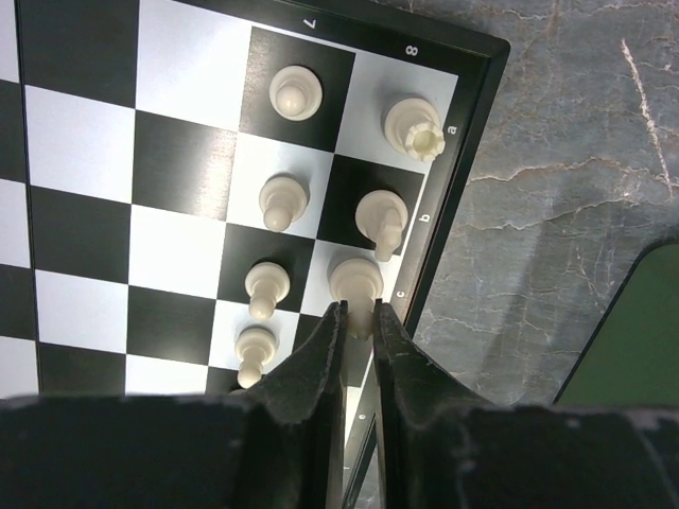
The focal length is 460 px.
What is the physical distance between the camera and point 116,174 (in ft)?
0.51

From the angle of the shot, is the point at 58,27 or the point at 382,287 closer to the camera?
the point at 58,27

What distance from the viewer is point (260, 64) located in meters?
0.14

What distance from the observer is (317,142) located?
15.1 centimetres

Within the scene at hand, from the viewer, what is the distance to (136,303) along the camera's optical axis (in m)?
0.17

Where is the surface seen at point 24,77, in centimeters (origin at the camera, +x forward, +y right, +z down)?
(14.1, -9.4, -5.3)

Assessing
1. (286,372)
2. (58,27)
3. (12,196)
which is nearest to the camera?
(286,372)

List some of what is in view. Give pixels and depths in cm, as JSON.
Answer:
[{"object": "board", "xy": [81, 159], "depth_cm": 15.2}]

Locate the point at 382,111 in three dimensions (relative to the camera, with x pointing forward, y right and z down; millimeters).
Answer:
(147, 14, -46)

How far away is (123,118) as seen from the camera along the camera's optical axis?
0.15m

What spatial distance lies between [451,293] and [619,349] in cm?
7.4

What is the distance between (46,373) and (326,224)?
0.13 m

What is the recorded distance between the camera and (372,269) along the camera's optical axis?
0.549 feet

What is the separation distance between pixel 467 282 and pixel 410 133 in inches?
3.54

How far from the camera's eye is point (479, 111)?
14.7 centimetres

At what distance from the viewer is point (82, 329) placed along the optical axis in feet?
0.59

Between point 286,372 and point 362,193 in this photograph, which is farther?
point 362,193

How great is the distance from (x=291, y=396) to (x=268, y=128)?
0.10m
